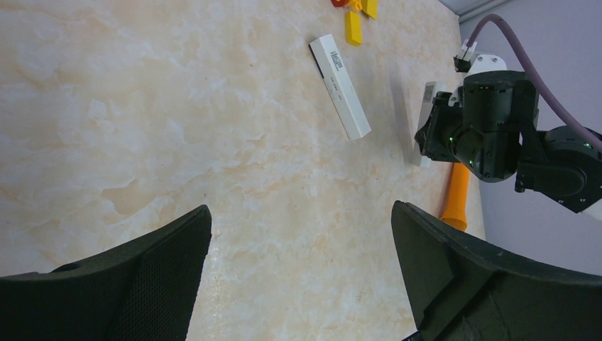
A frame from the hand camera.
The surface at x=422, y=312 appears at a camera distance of 11 cm.
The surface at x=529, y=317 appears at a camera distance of 6 cm.
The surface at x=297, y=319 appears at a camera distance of 37 cm.
